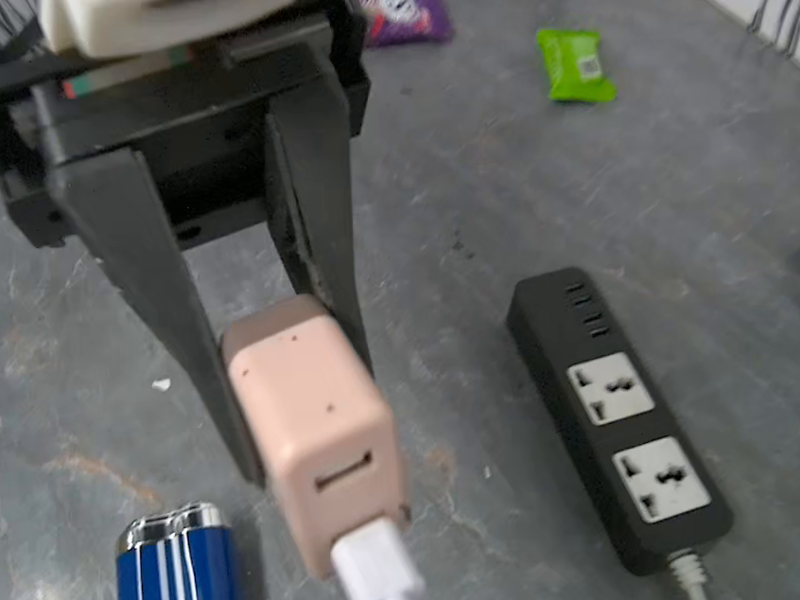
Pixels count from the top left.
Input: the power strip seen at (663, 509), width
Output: 2in.
